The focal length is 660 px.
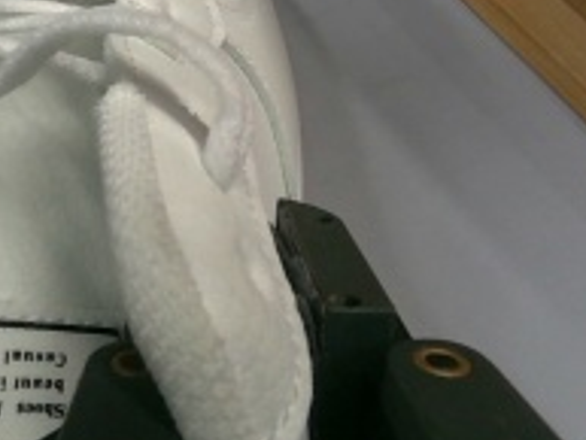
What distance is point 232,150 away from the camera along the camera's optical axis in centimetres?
9.0

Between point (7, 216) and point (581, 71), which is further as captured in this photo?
point (581, 71)

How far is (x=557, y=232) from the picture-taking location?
20.0cm

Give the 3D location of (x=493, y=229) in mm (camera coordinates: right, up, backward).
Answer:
(55, -3, -197)

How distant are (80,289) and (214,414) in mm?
34

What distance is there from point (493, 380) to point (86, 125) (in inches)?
2.51

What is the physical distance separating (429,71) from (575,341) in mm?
91

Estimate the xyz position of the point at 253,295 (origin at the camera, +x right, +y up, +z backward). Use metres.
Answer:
(-0.005, -0.009, -0.078)

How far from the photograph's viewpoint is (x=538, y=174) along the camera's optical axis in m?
0.208

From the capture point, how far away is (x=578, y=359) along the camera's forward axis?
0.185 m

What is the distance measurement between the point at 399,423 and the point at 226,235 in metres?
0.029

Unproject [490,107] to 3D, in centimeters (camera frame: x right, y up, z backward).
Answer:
(6.0, 3.5, -21.6)

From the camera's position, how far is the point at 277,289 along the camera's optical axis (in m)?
0.083

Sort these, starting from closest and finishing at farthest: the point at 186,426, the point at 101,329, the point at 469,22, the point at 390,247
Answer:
1. the point at 186,426
2. the point at 101,329
3. the point at 390,247
4. the point at 469,22

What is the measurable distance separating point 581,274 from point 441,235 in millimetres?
39

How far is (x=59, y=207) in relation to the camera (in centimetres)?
9.2

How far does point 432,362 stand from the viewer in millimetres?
76

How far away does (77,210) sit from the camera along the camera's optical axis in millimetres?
92

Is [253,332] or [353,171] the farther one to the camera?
[353,171]

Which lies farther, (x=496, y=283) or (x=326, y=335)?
(x=496, y=283)

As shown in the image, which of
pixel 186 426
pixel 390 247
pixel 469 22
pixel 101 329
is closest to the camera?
pixel 186 426

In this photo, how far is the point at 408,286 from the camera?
7.26 inches

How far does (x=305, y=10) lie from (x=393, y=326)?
0.534 ft
